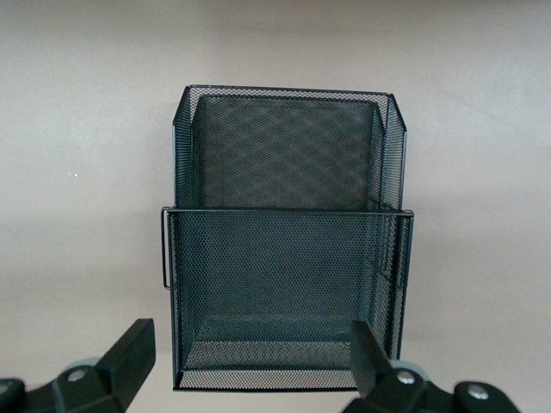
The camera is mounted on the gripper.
1. What's the camera depth reading for the spot at (436,76)? Round it.
46 centimetres.
2. Which is at less depth: the spot at (153,117) or the spot at (292,397)?
The spot at (153,117) is nearer the lens.
3. What's the distance between the spot at (153,117) and the spot at (436,76)? Round it.
About 40 centimetres, straight-line.
